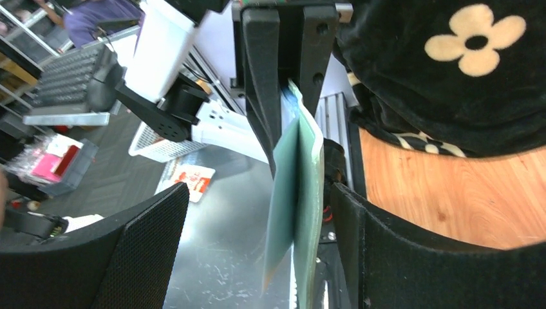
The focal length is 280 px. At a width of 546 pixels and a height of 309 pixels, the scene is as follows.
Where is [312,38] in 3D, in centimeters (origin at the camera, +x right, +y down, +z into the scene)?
(2.6, -7.2, 17.4)

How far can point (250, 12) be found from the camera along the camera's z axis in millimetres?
164

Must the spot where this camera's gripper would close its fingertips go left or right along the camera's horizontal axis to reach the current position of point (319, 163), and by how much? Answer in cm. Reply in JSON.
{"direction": "right", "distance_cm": 2.7}

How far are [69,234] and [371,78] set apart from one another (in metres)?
0.535

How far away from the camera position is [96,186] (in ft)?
9.117

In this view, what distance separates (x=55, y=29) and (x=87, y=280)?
464.8 cm

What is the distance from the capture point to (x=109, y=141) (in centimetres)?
332.0

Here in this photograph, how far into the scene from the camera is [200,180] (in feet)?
2.542

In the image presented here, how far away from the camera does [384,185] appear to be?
531 mm

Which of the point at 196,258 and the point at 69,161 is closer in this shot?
the point at 196,258

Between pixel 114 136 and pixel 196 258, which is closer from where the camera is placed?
pixel 196 258

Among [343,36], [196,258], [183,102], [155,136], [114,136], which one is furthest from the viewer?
[114,136]

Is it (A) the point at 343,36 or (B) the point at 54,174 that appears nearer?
(A) the point at 343,36

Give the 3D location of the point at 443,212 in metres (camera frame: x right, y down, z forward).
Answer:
(0.287, 0.098, 0.456)

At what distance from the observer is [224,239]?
24.55 inches

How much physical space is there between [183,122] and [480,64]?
1.448 ft

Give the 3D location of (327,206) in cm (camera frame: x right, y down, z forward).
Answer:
(11.0, 10.5, 53.6)

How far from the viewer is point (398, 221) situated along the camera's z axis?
0.303ft

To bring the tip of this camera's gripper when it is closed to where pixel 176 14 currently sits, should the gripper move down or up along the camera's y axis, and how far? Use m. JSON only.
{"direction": "up", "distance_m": 0.158}

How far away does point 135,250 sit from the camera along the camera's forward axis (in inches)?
3.54

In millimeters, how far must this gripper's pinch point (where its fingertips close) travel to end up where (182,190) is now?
40

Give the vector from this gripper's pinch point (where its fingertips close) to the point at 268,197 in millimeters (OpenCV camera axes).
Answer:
(2, 84, 487)

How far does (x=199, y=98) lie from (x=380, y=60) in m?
0.309

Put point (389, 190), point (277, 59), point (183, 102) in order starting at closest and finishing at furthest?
point (277, 59) → point (183, 102) → point (389, 190)

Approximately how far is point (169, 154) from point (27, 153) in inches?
131.32

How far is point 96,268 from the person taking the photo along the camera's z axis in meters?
0.070

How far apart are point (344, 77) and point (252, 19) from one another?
1.946ft
